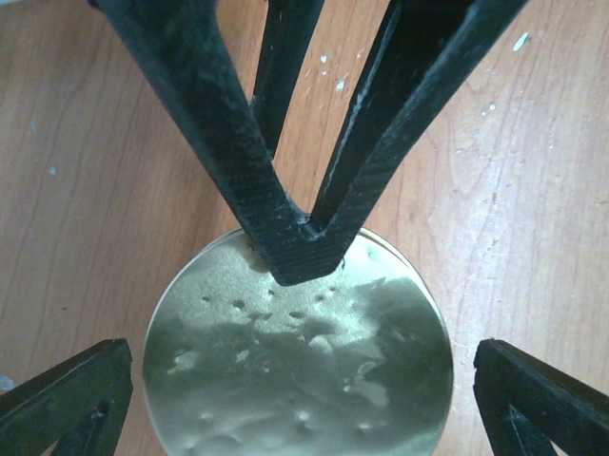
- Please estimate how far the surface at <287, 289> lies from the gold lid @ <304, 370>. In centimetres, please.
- ~2.2 centimetres.
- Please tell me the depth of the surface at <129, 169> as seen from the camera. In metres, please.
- ~0.177 metres.
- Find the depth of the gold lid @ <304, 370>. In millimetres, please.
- ~96 millimetres.
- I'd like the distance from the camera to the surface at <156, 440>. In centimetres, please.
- ~16.7 centimetres.
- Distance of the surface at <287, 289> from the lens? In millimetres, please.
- ~97 millimetres.
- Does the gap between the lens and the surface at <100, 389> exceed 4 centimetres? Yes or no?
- Yes.
